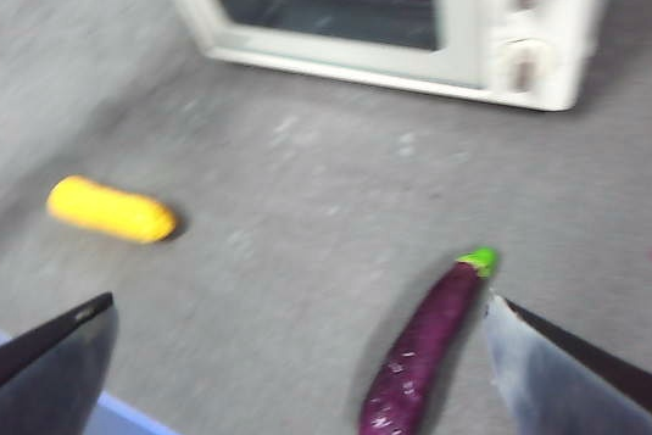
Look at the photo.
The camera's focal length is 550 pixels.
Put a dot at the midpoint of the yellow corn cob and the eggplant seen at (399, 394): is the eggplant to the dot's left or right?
right
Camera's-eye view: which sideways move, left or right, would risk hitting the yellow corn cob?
left
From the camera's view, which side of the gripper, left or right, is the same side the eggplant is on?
right
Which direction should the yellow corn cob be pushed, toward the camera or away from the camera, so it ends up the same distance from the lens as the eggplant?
toward the camera
